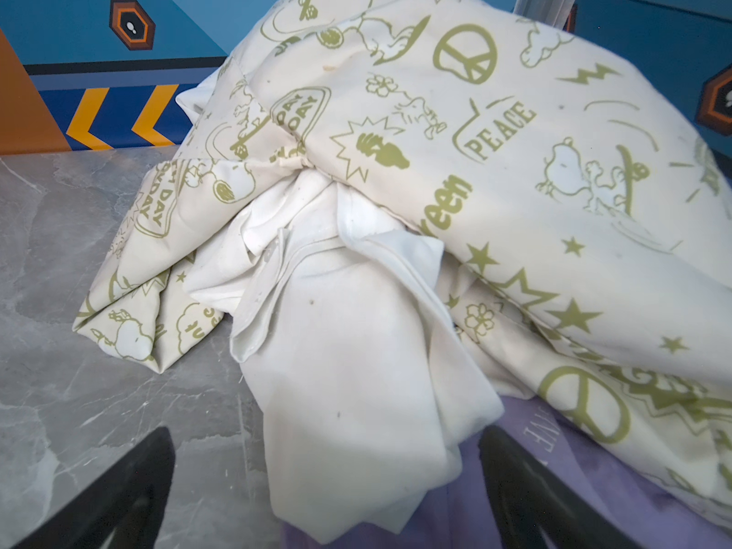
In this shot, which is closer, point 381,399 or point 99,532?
point 99,532

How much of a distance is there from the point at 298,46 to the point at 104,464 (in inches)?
9.15

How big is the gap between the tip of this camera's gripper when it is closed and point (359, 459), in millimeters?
19

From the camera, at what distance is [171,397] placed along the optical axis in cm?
17.0

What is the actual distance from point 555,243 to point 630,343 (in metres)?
0.041

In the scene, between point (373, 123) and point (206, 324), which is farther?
point (206, 324)

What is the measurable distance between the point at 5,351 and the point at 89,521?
21.4 cm

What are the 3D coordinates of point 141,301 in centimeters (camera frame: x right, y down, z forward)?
(-14.1, 1.6, 17.7)

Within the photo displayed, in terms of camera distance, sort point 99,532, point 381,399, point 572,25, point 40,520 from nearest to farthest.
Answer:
point 99,532, point 381,399, point 40,520, point 572,25

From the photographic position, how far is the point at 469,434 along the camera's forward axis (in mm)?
107

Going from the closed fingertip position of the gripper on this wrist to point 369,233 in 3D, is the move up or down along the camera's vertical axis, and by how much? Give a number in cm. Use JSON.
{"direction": "up", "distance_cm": 6.4}

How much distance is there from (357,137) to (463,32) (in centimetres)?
8.6

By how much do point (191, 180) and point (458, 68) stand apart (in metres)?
0.153

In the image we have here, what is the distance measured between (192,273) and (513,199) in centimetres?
17.6

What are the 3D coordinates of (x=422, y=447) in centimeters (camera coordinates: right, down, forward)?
(1.7, 5.3, 10.5)

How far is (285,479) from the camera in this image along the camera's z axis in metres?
0.118

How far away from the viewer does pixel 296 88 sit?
6.39 inches

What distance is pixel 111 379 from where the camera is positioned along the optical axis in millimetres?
172

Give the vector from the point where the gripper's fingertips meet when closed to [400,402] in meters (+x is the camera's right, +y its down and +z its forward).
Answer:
(0.024, -0.009, 0.010)

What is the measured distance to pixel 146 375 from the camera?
0.577 ft

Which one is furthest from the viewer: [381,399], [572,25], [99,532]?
[572,25]

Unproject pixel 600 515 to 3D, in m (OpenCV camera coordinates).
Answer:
(0.046, 0.045, 0.069)

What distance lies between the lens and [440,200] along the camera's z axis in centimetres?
12.7

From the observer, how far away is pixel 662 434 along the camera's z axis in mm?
136

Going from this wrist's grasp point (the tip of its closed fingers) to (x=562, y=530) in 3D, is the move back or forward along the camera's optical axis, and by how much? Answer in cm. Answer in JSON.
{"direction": "back", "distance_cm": 2.5}

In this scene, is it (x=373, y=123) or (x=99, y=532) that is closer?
(x=99, y=532)

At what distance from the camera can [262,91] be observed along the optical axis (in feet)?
0.544
